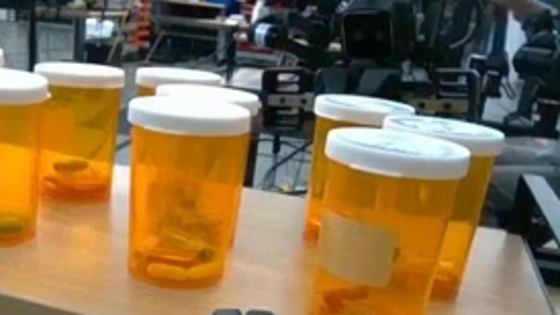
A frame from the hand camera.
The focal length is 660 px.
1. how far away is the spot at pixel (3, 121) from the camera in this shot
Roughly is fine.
That's 24 cm.
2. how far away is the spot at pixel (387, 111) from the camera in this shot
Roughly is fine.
That's 31 cm.
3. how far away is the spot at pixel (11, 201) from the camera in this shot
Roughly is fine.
That's 26 cm.
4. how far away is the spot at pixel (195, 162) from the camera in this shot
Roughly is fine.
That's 23 cm.
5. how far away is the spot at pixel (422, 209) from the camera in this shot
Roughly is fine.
That's 21 cm.
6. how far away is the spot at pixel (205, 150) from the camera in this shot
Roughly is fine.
That's 23 cm.
